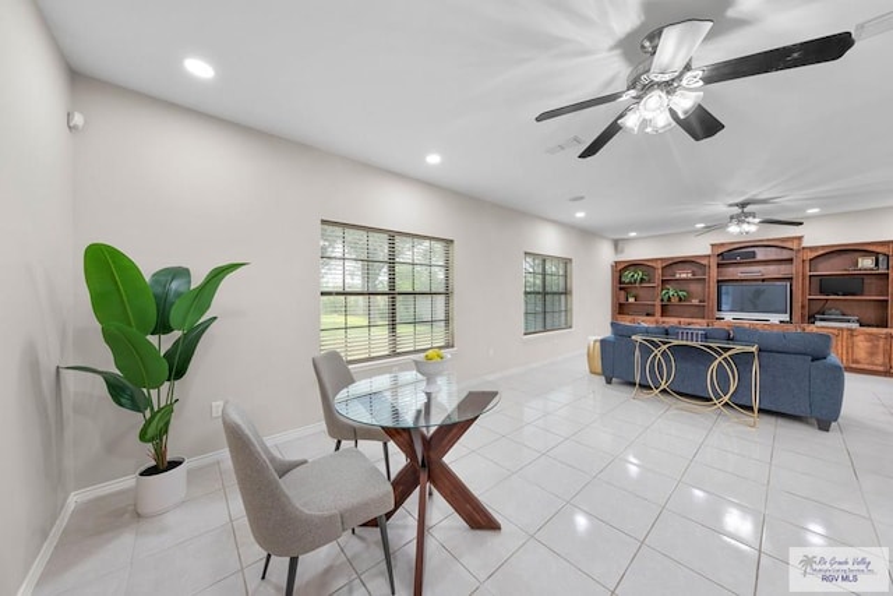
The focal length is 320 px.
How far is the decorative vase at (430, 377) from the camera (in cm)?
205.7
